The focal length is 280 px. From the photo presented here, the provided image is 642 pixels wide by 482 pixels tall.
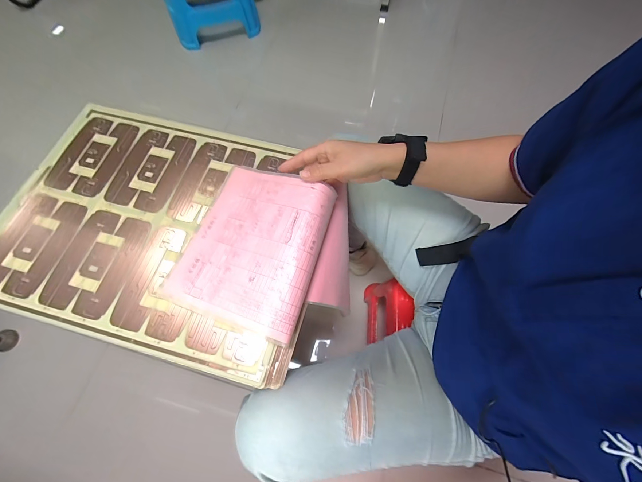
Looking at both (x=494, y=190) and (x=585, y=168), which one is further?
(x=494, y=190)

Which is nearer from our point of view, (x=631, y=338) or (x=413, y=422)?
(x=631, y=338)

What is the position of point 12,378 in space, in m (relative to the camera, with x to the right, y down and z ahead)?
(-0.803, 0.358, 0.739)

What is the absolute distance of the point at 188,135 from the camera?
469mm

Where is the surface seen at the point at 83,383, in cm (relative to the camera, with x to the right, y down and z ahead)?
(-65.2, 39.1, 78.0)

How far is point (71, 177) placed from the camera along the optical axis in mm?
439

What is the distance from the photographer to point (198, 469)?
79.9cm

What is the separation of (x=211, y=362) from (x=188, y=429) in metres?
0.70

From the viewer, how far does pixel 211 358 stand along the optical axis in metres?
0.35

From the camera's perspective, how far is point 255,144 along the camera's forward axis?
18.18 inches

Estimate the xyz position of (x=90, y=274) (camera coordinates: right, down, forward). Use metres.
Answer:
(-0.310, 0.045, 0.382)

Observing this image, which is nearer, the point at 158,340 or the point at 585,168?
the point at 585,168

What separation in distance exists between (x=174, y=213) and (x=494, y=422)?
1.604 ft

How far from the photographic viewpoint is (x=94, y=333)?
0.35 m

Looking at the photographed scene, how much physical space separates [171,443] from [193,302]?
28.62 inches

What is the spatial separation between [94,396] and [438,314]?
0.93 metres

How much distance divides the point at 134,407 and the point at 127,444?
89 millimetres

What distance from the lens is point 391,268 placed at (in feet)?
1.82

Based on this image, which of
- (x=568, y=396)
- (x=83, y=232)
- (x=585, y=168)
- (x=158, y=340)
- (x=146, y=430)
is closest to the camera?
(x=568, y=396)

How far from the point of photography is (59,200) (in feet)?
1.39

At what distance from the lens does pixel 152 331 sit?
14.04 inches

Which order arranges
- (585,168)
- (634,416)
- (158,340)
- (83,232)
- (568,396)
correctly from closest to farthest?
(634,416), (568,396), (585,168), (158,340), (83,232)

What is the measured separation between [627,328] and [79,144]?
68.2 centimetres
